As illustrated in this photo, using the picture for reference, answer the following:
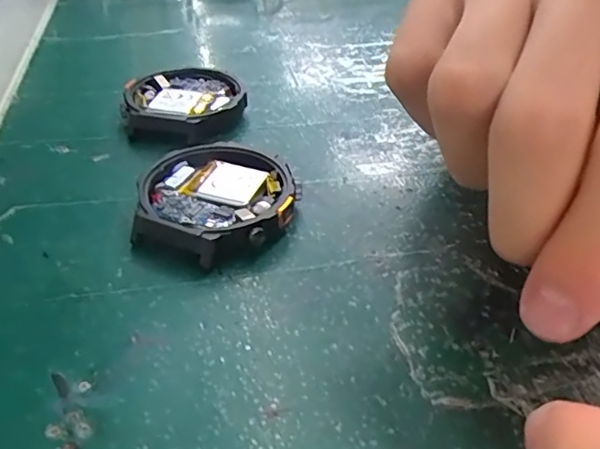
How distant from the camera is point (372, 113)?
23.5cm

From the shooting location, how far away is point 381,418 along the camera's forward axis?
121 millimetres

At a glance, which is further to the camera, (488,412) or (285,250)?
(285,250)

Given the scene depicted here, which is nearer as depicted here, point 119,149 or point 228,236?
point 228,236

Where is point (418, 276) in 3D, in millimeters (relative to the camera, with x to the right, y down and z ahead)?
(34, 15, 156)

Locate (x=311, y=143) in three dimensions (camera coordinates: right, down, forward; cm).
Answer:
(0.4, -3.2, 21.6)

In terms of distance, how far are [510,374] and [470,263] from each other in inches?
1.55

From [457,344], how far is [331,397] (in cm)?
3.6

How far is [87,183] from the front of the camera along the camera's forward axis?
19.0 centimetres

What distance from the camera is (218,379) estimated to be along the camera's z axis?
12.7cm

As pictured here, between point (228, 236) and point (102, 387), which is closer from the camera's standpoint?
point (102, 387)

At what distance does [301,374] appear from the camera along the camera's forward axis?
0.129m

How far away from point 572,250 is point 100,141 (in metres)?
0.171

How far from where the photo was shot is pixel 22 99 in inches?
9.46

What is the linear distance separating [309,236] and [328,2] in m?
0.252

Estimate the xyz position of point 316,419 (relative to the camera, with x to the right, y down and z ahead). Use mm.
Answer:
(4, 43, 120)

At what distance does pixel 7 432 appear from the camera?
0.115m

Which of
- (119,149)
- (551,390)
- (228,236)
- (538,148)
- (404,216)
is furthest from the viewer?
(119,149)

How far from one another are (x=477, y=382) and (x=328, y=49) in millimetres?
212

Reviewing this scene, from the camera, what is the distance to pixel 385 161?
0.208 m

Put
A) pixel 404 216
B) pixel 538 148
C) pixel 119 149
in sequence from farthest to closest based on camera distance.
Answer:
pixel 119 149, pixel 404 216, pixel 538 148

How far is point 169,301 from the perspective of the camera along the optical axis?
0.481 ft

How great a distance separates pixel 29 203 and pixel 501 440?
155 mm
